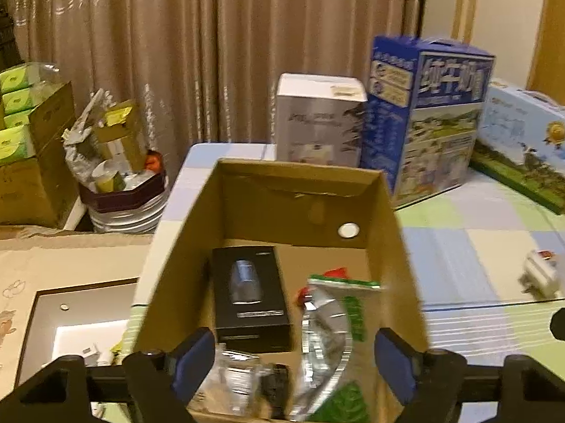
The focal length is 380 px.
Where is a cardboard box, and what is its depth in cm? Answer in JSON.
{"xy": [426, 88], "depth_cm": 49.5}
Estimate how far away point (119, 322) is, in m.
0.714
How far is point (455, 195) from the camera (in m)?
0.688
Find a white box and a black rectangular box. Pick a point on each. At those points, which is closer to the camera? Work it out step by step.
White box: at (318, 111), depth ≈ 54.4 cm
Black rectangular box: at (251, 320), depth ≈ 37.4 cm
Compare the depths: 37.4 < 54.4
Closer: black rectangular box
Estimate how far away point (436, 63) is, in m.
0.474
